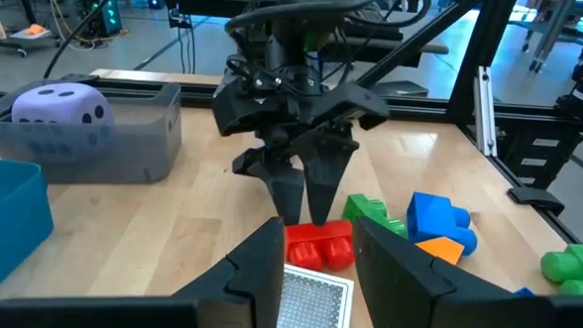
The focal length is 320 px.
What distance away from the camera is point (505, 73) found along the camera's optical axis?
138.50 inches

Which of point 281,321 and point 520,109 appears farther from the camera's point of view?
point 520,109

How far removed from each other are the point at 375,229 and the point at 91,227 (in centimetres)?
32.1

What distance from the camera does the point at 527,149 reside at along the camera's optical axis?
600 millimetres

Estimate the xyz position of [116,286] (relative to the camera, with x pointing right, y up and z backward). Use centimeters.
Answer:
(-14.7, -10.3, -26.2)

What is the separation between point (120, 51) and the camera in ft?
11.808

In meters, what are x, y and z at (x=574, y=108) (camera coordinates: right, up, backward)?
(0.517, 0.101, -0.592)

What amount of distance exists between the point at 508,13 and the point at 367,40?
14.06 inches

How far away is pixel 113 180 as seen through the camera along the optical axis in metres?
0.373

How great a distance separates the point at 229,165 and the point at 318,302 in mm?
235

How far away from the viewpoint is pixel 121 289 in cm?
26.0

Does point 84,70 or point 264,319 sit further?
point 84,70

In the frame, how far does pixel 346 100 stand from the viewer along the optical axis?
0.237 meters

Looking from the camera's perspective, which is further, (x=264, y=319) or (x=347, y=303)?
(x=347, y=303)

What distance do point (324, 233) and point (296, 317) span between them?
0.265ft

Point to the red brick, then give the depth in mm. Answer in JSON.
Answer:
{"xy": [319, 244], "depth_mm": 286}

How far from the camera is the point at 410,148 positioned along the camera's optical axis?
0.501 meters

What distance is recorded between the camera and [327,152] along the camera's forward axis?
0.926 ft
